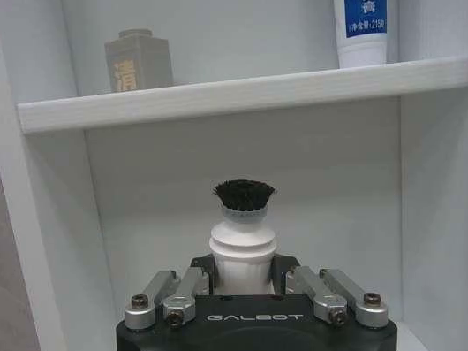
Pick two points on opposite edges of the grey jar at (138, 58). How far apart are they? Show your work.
Real span ≈ 4.3 cm
Edges: (107, 62), (169, 55)
Apparent span = sqrt((169 - 107)^2 + (62 - 55)^2) = 62 px
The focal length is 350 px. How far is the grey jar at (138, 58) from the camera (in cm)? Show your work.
Depth = focal length * real span / apparent span = 350 * 4.3 / 62 = 24.3 cm
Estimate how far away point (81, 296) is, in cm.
25.2
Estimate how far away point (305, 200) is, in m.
0.295
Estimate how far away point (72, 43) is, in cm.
26.7
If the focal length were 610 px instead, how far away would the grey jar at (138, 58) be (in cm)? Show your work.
Depth = focal length * real span / apparent span = 610 * 4.3 / 62 = 42.3 cm
